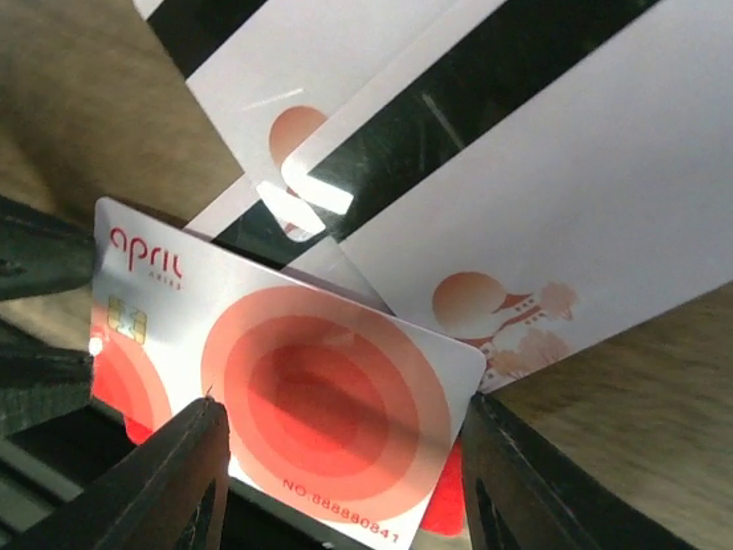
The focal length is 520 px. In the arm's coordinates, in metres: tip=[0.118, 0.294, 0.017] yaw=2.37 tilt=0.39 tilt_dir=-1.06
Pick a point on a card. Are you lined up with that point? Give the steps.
Card: pixel (345, 398)
Going straight down, the gripper lands at: (353, 412)
Gap right in the picture ≈ -0.003 m
Gap up in the picture ≈ 0.003 m
Picture right, in the arm's axes = (cos(yaw), sin(yaw)) = (cos(2.37), sin(2.37)) = (-0.717, 0.697)
Picture up, in the arm's axes = (-sin(yaw), cos(yaw)) = (-0.697, -0.717)
Move = gap right · picture right + gap up · picture up = -0.003 · (-0.717, 0.697) + 0.003 · (-0.697, -0.717) = (0.000, -0.004) m
Goal = tip + move = (0.118, 0.294) + (0.000, -0.004) = (0.118, 0.290) m
Distance to move = √(0.000² + (-0.004)²) = 0.004 m
Lined up (within 0.02 m)? 0.004 < 0.02, so yes
